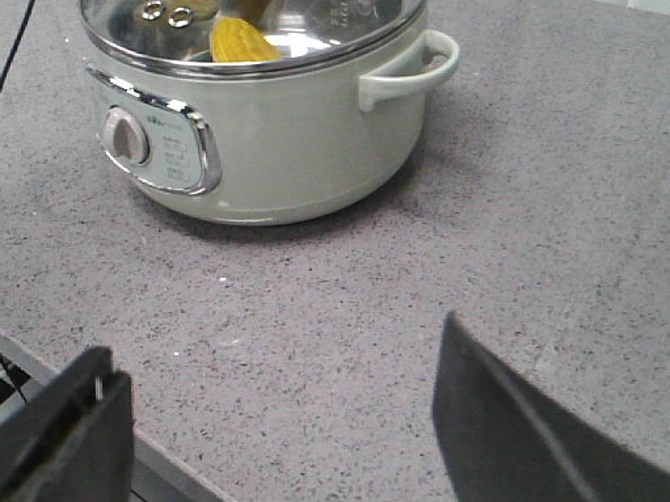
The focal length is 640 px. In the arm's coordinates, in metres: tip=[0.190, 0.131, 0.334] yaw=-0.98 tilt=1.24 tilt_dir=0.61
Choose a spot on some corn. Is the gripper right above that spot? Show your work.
Corn: pixel (236, 42)
Going straight down, the gripper lands: below the picture
Error right in the picture ~ -0.034 m
Error up in the picture ~ 0.383 m
Picture right, in the arm's axes = (cos(yaw), sin(yaw)) = (cos(-0.98), sin(-0.98)) = (0.557, -0.830)
Picture up, in the arm's axes = (-sin(yaw), cos(yaw)) = (0.830, 0.557)
Move = error right * picture right + error up * picture up = -0.034 * (0.557, -0.830) + 0.383 * (0.830, 0.557) = (0.299, 0.242) m
Goal = tip + move = (0.190, 0.131) + (0.299, 0.242) = (0.489, 0.373) m
Length of the move = sqrt(0.299**2 + 0.242**2) = 0.385 m
Lined up (within 0.02 m)? 0.385 >= 0.02, so no
